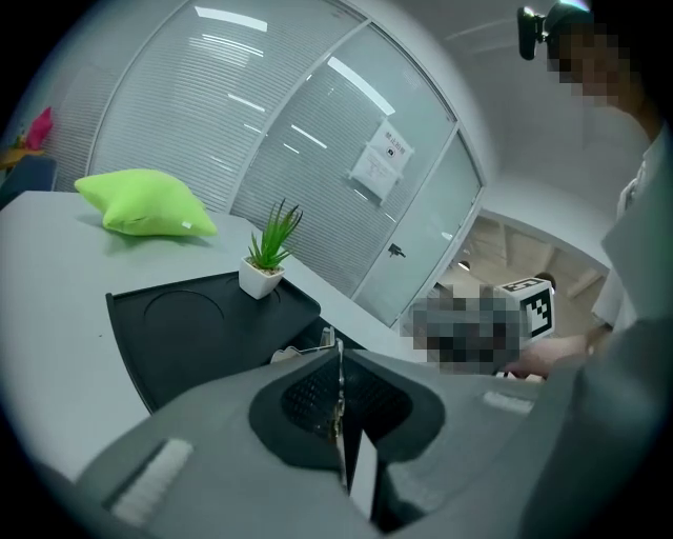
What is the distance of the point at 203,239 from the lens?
1.177 ft

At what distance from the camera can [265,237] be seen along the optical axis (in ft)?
0.617

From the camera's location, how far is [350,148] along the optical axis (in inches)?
30.79

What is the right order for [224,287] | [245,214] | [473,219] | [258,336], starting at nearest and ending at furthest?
[258,336] → [224,287] → [245,214] → [473,219]

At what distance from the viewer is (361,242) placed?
1.124 m

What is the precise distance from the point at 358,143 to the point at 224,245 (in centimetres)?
89.3

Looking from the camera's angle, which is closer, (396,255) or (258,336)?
(258,336)

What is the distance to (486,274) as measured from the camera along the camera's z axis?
2971 millimetres

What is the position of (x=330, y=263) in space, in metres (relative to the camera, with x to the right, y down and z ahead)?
(-0.053, -0.055, 1.112)

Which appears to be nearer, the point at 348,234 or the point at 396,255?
the point at 348,234

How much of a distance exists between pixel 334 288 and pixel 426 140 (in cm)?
127.8

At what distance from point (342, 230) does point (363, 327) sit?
0.743 m

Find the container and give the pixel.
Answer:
[178, 331]

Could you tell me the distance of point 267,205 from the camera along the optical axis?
78.0 centimetres

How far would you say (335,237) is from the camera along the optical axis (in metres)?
1.029

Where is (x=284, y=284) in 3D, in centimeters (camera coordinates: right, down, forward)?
(-9.4, 2.3, 26.7)

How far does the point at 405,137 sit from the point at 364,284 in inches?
45.76

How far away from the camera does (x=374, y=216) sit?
1.060 m
